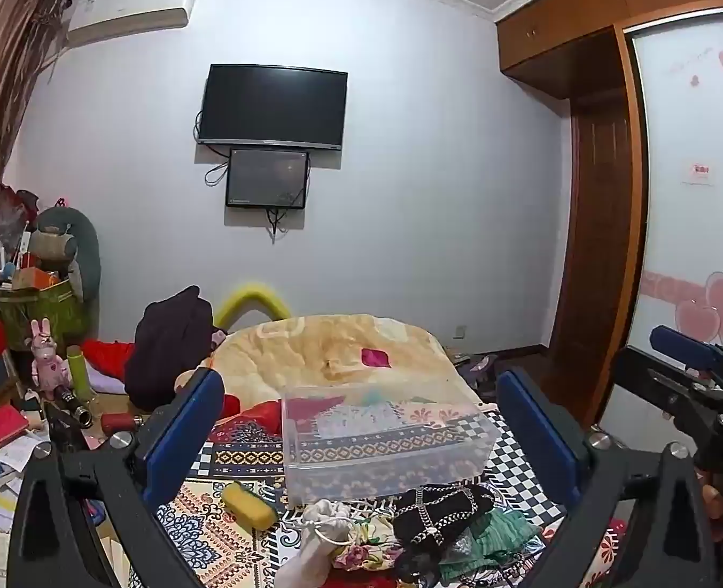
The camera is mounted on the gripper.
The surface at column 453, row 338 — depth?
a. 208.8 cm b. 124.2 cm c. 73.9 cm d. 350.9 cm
a
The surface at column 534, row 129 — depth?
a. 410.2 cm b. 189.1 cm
b
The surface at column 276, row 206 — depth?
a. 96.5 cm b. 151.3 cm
b
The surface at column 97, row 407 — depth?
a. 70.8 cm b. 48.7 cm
a
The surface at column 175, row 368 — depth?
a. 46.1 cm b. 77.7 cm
b
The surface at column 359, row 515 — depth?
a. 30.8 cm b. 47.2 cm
a
